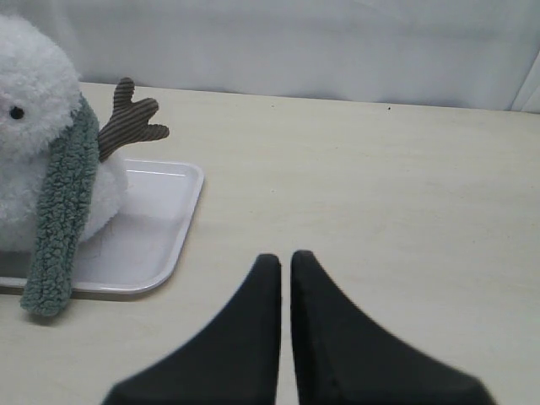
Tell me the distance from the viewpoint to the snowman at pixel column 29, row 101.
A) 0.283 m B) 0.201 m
A)
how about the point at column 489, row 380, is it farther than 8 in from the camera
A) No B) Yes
B)
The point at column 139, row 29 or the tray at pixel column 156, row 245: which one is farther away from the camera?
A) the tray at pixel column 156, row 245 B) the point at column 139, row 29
B)
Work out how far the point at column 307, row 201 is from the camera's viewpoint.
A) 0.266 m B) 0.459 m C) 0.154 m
B)
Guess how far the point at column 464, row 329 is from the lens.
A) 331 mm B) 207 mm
A)
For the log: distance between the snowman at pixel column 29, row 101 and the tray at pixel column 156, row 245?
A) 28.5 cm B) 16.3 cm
B)
